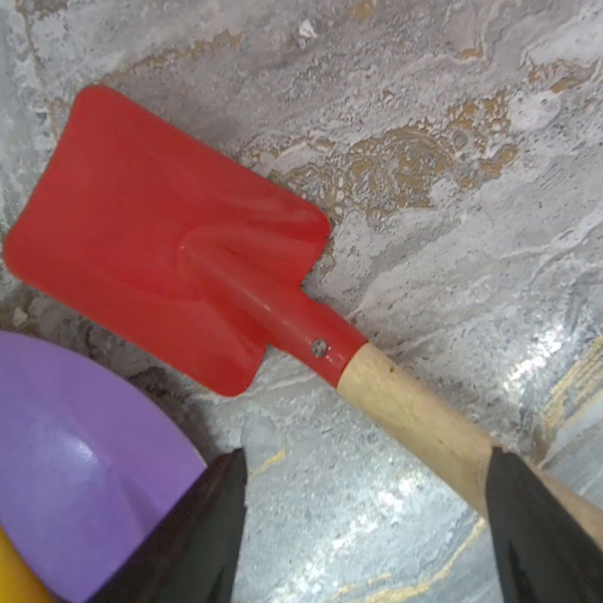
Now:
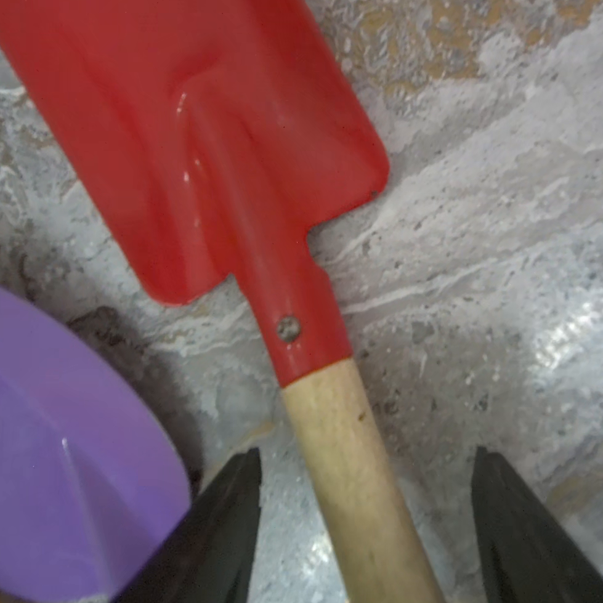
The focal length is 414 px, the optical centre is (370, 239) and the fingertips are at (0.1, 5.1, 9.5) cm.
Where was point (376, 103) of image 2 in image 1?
[360, 222]
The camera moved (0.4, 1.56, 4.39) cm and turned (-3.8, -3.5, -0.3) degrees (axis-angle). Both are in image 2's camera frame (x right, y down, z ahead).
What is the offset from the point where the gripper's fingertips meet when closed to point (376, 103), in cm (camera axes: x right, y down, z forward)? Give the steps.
Match in image 1: (360, 222)
Lens distortion: small
Corrected for the turn = (360, 222) rotated by (3.8, 3.5, 0.3) degrees = (385, 194)
Disparity in y = 194 − 103 = 91 px
Pixels from centre = 194 − 239 = -45 px
Depth = (focal length × move down − pixels from centre × move ahead) ÷ disparity = (414 × 1.56 − (-45) × 4.39) ÷ 91 = (645.84 − (-197.55)) ÷ 91 = 843.39 ÷ 91 = 9.3 cm
Right of the camera ≈ 0.1 cm
Down from the camera ≈ -2.8 cm
Offset = (right, down, depth) − fingertips = (0.1, -2.8, 9.3) − (0.1, 5.1, 9.5) = (0.0, -7.9, -0.2) cm
Between the fingers? no
